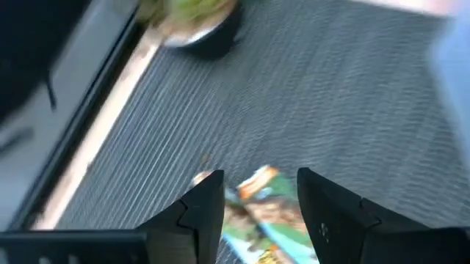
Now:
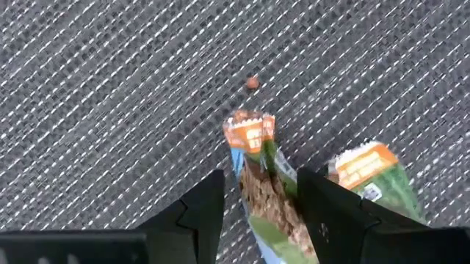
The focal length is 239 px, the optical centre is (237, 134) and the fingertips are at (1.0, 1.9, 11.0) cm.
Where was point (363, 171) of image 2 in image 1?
[260, 183]
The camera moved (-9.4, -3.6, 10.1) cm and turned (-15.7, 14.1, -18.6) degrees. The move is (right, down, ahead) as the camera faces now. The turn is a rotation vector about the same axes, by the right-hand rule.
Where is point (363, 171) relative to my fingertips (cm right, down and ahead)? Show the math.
Match in image 1: (260, 183)
Lens distortion: small
Corrected for the turn = (260, 183) rotated by (15.7, -14.1, 18.6) degrees = (195, 113)
Disparity in x = 195 - 363 = -168 px
Pixels from centre = 195 - 237 = -42 px
Depth = (focal length * move right - pixels from centre * move ahead) / disparity = (239 * (-9.4) - (-42) * 10.1) / (-168) = (-2246.6 - (-424.2)) / (-168) = -1822.4 / (-168) = 10.8 cm
Right of the camera = (x - centre x) * depth / focal length = (363 - 237) * 10.8 / 239 = 5.7 cm
Down from the camera = (y - centre y) * depth / focal length = (171 - 134) * 10.8 / 239 = 1.7 cm
Offset = (right, down, depth) - fingertips = (5.7, 1.7, 10.8) - (1.0, 1.9, 11.0) = (4.7, -0.2, -0.2) cm
Between the fingers? maybe
